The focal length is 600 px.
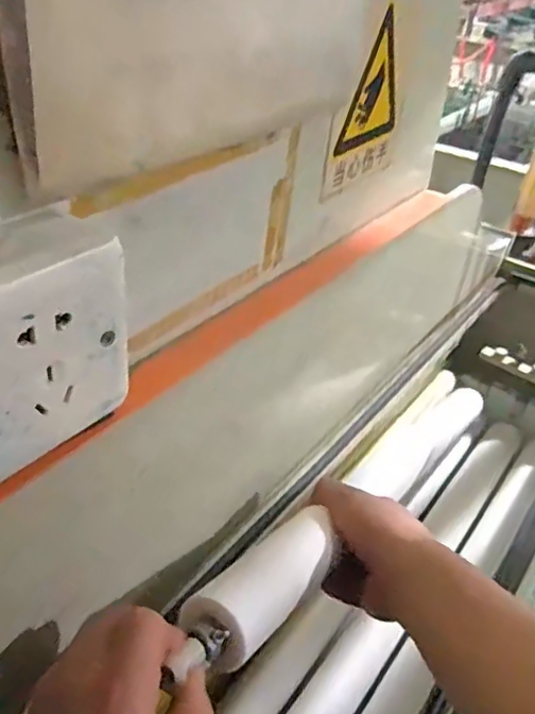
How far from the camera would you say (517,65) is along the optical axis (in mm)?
922

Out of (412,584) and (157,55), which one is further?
(412,584)

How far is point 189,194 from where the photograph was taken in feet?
1.080

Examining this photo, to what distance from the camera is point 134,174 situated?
0.272 meters

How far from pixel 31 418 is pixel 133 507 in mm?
134

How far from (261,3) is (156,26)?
69 millimetres

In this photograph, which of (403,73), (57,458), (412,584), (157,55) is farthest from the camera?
(403,73)

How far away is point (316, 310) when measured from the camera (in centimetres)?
47.3

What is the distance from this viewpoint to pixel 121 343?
266 mm

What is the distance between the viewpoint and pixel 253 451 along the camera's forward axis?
1.602ft

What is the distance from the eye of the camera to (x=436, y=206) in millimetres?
608

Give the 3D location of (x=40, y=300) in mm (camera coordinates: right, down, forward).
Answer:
(-84, -21, 217)

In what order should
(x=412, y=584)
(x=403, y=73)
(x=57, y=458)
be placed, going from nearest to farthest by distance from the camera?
(x=57, y=458), (x=412, y=584), (x=403, y=73)

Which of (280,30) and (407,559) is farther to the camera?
(407,559)

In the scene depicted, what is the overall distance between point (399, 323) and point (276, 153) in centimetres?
33.2

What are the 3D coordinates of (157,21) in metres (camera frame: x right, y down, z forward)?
(-0.045, -0.135, 0.246)

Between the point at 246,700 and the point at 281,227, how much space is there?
1.431ft

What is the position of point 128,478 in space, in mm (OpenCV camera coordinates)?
(-79, 70, 338)

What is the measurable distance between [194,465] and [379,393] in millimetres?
330

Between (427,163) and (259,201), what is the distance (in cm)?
30.3

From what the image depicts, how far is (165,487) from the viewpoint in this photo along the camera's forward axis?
385 mm

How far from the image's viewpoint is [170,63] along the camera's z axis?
26.0 cm

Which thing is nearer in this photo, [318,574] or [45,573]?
[45,573]
